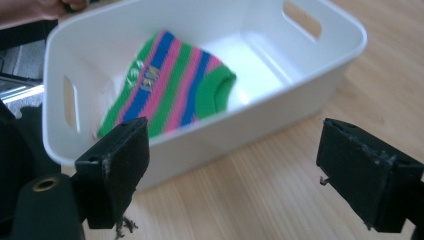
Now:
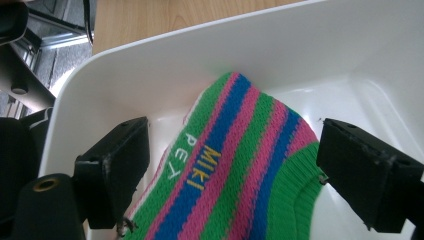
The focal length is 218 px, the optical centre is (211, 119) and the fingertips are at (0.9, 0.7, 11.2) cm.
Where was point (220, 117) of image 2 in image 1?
[157, 52]
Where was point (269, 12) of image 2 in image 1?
out of view
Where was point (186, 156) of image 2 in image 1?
[138, 73]
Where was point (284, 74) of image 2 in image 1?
[197, 33]
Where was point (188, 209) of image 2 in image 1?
[143, 101]
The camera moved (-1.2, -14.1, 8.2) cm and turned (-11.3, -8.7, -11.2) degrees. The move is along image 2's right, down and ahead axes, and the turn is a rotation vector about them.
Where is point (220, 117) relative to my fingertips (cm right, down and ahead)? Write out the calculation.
In image 1: (157, 52)
Lens distortion: small
Without the rotation = (157, 52) rotated by (11.3, 8.7, 11.2) degrees = (207, -3)
Disparity in y = -3 − 117 = -120 px
Pixels from centre = -3 − 119 = -122 px
Depth = (focal length × move down − pixels from centre × move ahead) / disparity = (218 × (-14.1) − (-122) × 8.2) / (-120) = (-3073.8 − (-1000.4)) / (-120) = -2073.4 / (-120) = 17.3 cm
Right of the camera = (x − centre x) × depth / focal length = (220 − 211) × 17.3 / 218 = 0.7 cm
Down from the camera = (y − centre y) × depth / focal length = (117 − 119) × 17.3 / 218 = -0.2 cm
From the fingertips = (right, down, depth) − fingertips = (0.7, -0.2, 17.3) − (0.9, 0.7, 11.2) = (-0.2, -0.9, 6.1) cm
Would closing now pinch that exact spot? no
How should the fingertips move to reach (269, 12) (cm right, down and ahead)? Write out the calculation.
In image 1: out of view, so can't triangulate
Depth by eye ≈ 15.0 cm
Right of the camera = (x − centre x) × depth / focal length = (269 − 211) × 15.0 / 218 = 4.0 cm
Down from the camera = (y − centre y) × depth / focal length = (12 − 119) × 15.0 / 218 = -7.4 cm
From the fingertips = (right, down, depth) − fingertips = (4.0, -7.4, 15.0) − (0.9, 0.7, 11.2) = (3.1, -8.1, 3.8) cm
Would closing now pinch that exact spot? no
